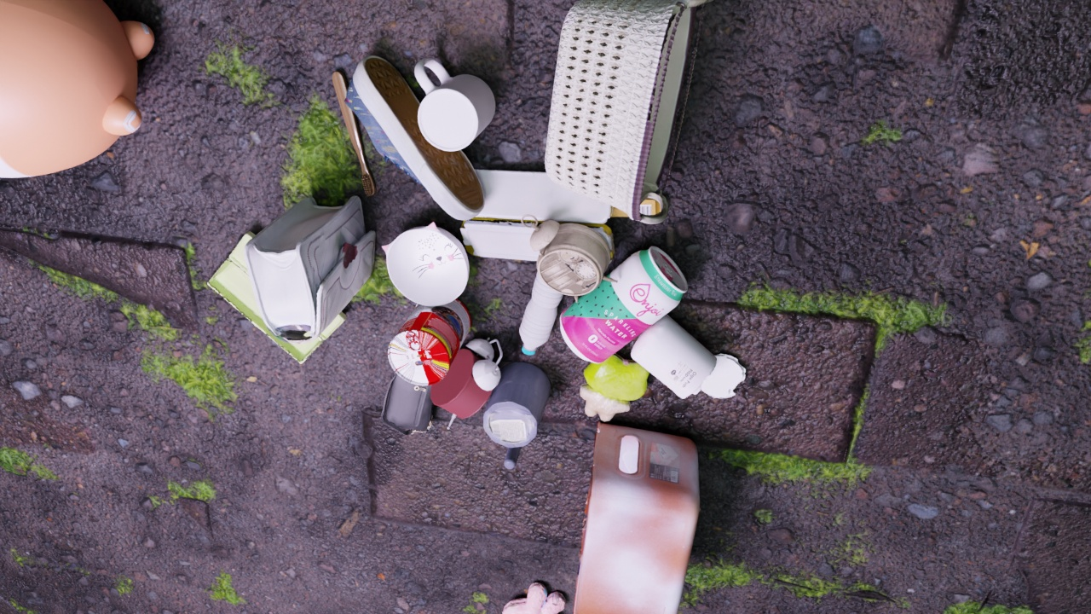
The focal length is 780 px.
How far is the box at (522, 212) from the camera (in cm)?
102.1
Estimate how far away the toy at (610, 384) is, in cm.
112.6
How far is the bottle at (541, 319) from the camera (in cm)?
108.8
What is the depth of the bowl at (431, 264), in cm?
107.8
